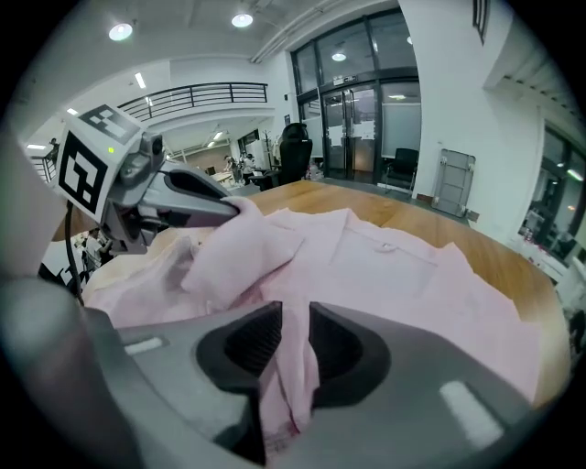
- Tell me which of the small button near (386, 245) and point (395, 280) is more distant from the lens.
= small button near (386, 245)
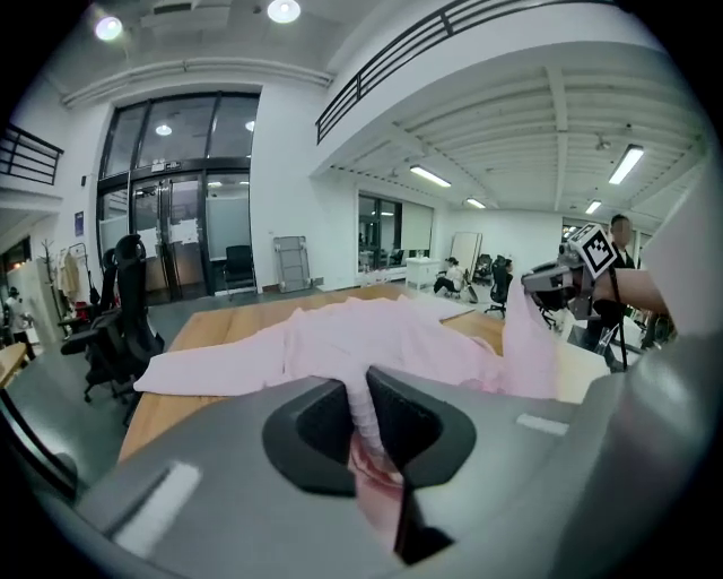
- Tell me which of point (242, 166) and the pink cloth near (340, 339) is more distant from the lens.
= point (242, 166)
